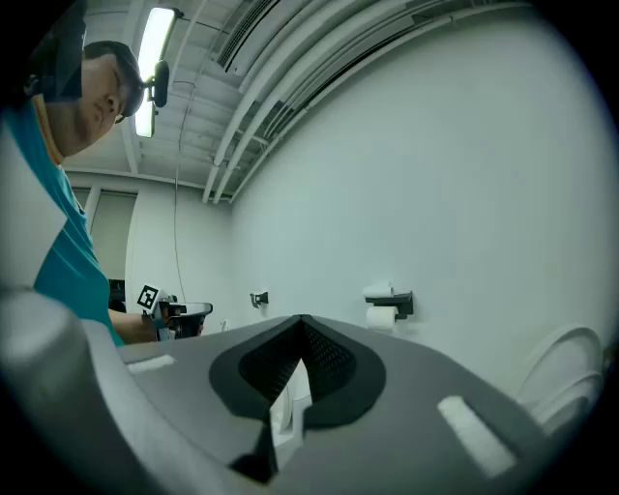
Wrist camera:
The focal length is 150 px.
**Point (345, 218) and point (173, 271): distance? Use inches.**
About 88.1in

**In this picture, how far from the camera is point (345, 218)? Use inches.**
About 29.3in

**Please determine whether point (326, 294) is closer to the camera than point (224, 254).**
Yes

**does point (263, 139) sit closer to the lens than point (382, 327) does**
No

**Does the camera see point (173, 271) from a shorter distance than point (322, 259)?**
No

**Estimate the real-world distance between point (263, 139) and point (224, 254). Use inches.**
About 66.3in

